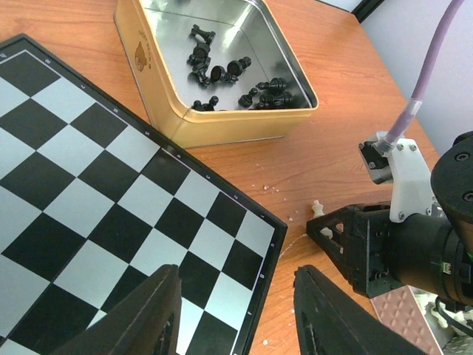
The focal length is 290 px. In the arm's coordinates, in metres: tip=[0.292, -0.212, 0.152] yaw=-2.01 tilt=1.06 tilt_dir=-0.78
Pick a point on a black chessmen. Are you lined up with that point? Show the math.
Black chessmen: at (235, 66)
Going straight down, the gripper lands at: (141, 314)
Offset right in the picture ≈ 0.063 m
Offset up in the picture ≈ 0.272 m
Picture right, in the arm's axes = (cos(yaw), sin(yaw)) = (cos(-2.01), sin(-2.01)) = (-0.425, -0.905)
Picture up, in the arm's axes = (-sin(yaw), cos(yaw)) = (0.905, -0.425)
Move = offset right * picture right + offset up * picture up = 0.063 * (-0.425, -0.905) + 0.272 * (0.905, -0.425) = (0.219, -0.173) m
New position = tip + move = (0.292, -0.212) + (0.219, -0.173) = (0.511, -0.385) m
Length of the move = sqrt(0.219^2 + (-0.173)^2) = 0.279 m
Lined up (within 0.02 m)? 0.279 >= 0.02, so no
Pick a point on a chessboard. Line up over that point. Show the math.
Chessboard: at (106, 203)
Going straight down, the gripper lands at: (141, 314)
Offset right in the picture ≈ -0.037 m
Offset up in the picture ≈ 0.070 m
Picture right, in the arm's axes = (cos(yaw), sin(yaw)) = (cos(-2.01), sin(-2.01)) = (-0.425, -0.905)
Picture up, in the arm's axes = (-sin(yaw), cos(yaw)) = (0.905, -0.425)
Move = offset right * picture right + offset up * picture up = -0.037 * (-0.425, -0.905) + 0.070 * (0.905, -0.425) = (0.079, 0.004) m
New position = tip + move = (0.292, -0.212) + (0.079, 0.004) = (0.371, -0.208) m
Length of the move = sqrt(0.079^2 + 0.004^2) = 0.079 m
Lined up before moving (within 0.02 m)? 0.079 >= 0.02, so no
